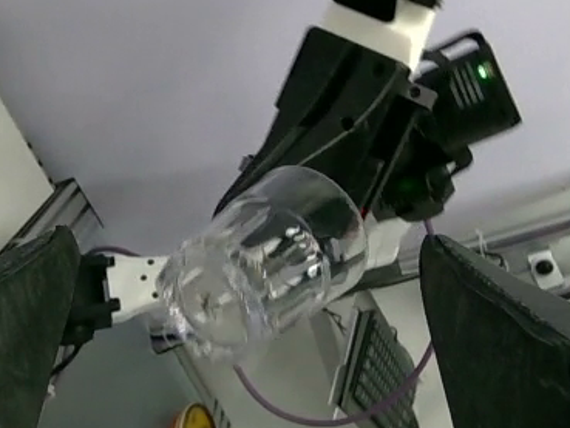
The z-distance from the camera to the held cup @ x=264, y=268 is 22.2 cm.
The distance of the held cup @ x=264, y=268 from the surface at x=203, y=87 is about 65.7 cm.
Taking depth into account, the surface at x=249, y=353 and the surface at x=436, y=399 are 97.0 cm apart.
A straight line from the surface at x=311, y=291 to the surface at x=17, y=17 would be 73.6 cm long.
The surface at x=436, y=399 is at a depth of 111.1 cm.
From the surface at x=178, y=376 to the surface at x=132, y=118 it is 45.9 cm.
